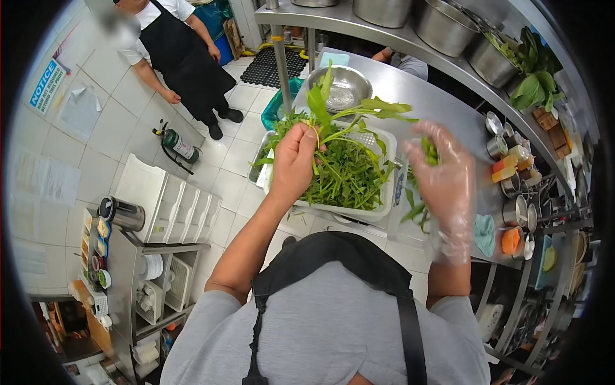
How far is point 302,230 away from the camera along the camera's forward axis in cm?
142.9

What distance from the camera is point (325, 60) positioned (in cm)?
78.4

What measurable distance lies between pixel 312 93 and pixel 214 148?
1568mm

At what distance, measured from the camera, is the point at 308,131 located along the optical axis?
12.03 inches

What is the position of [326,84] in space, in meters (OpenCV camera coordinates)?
(0.030, -0.154, 0.264)

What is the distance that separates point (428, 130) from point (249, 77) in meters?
2.017

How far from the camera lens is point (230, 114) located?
1574mm

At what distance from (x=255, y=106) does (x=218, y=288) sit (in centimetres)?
164.2

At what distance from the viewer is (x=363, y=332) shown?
6.67 inches

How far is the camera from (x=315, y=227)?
4.712ft

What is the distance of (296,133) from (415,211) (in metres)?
0.245

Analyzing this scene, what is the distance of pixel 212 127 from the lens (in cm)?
158.4

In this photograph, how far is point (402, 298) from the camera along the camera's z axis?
0.217 meters

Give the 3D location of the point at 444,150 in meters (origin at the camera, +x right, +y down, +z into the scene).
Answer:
(0.161, -0.044, 0.185)

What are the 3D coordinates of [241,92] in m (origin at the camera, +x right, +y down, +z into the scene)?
(-0.640, -0.938, 1.701)

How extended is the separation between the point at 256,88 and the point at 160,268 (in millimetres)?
1696

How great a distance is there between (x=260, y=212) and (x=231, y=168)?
4.460 ft

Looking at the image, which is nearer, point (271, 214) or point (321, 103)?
point (321, 103)

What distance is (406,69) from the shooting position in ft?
2.983
